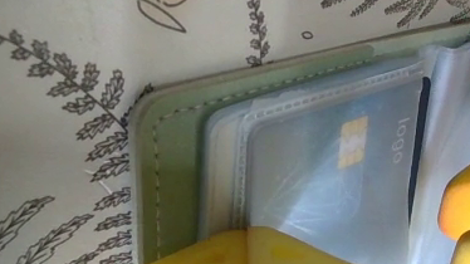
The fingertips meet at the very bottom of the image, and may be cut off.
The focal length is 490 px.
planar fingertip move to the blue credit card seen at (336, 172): right by 0.8 in, up by 0.2 in
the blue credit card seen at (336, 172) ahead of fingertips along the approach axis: 0.7 in
